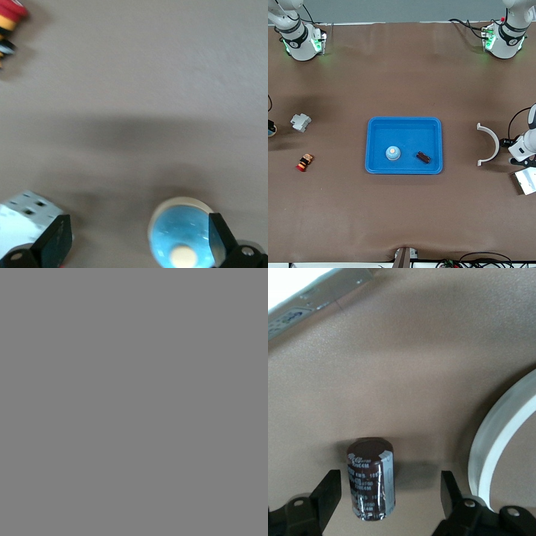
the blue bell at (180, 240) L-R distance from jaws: 3.1 centimetres right
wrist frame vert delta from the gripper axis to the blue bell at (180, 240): 2.7 centimetres down
